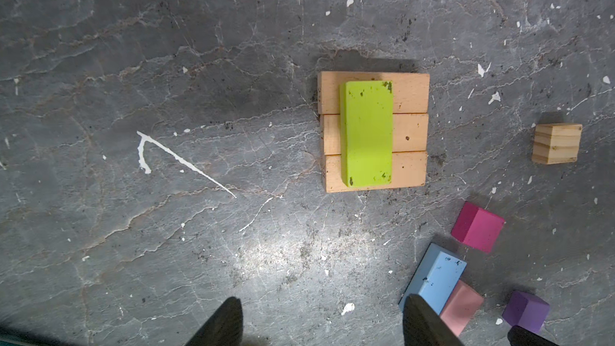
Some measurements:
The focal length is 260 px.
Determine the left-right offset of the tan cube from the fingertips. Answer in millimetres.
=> 189 millimeters right.
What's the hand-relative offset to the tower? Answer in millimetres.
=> 32 millimeters right; 35 millimeters up; 89 millimeters forward.
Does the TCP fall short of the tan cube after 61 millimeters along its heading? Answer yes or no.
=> Yes.
